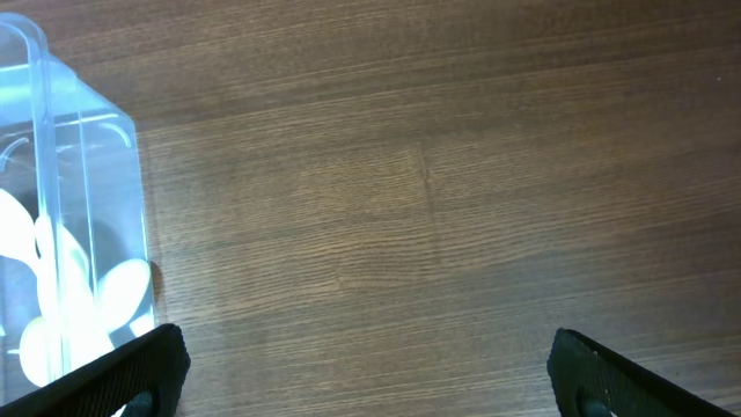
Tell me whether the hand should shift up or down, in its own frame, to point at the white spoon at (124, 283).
down
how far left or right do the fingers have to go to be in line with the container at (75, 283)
191 mm to the left
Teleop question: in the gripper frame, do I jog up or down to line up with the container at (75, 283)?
down
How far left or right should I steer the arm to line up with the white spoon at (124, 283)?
166 mm to the left
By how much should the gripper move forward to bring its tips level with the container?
127 mm
